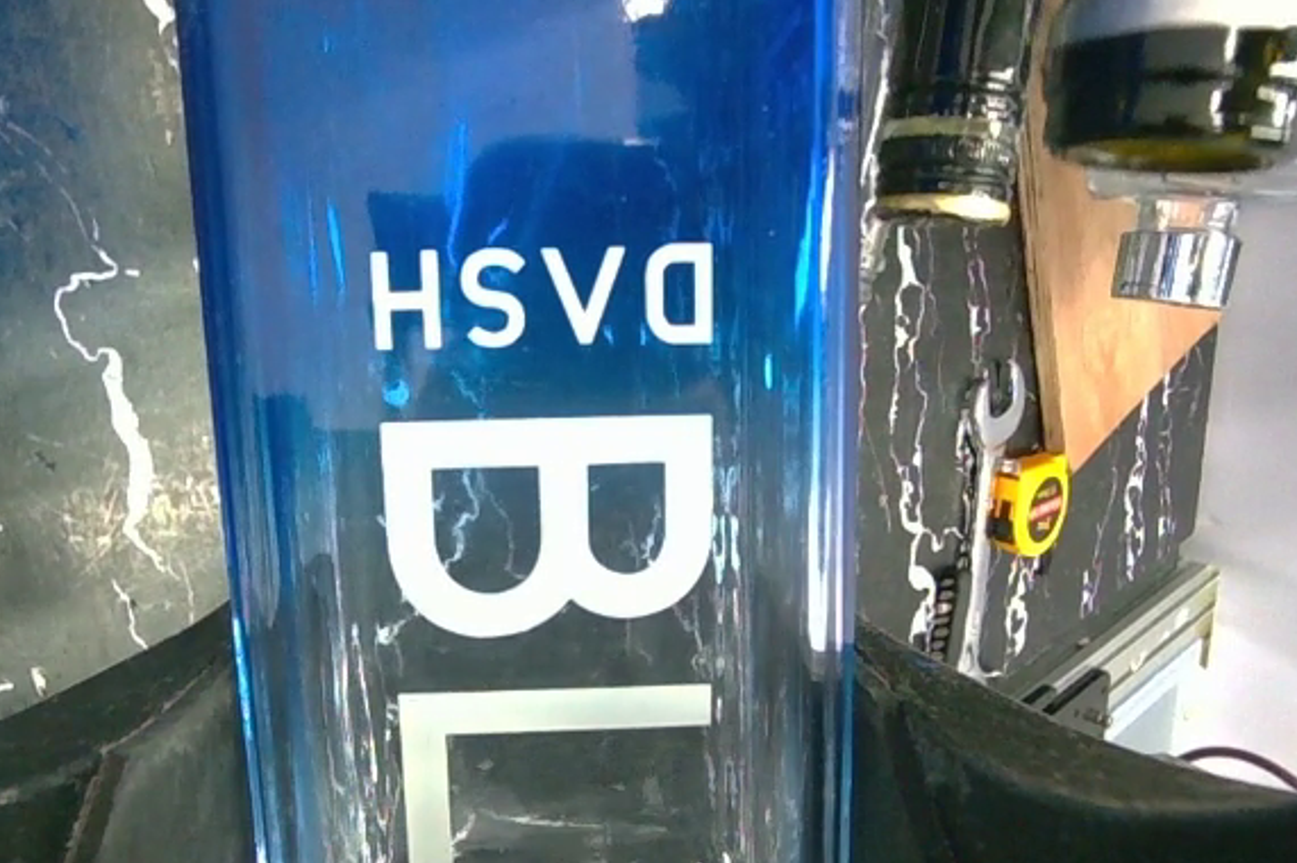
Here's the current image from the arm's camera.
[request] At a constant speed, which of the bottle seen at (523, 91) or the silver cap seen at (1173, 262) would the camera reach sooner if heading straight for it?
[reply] The bottle
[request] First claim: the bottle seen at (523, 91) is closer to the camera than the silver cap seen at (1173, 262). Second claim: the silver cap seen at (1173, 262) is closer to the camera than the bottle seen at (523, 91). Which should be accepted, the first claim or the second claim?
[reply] The first claim
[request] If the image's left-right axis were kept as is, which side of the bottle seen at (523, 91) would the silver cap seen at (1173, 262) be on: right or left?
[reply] Right
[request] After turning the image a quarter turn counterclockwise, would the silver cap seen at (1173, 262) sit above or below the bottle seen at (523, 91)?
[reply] Above
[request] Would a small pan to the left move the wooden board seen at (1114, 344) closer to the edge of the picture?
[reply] Yes
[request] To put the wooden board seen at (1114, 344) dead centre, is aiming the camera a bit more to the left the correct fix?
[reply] No
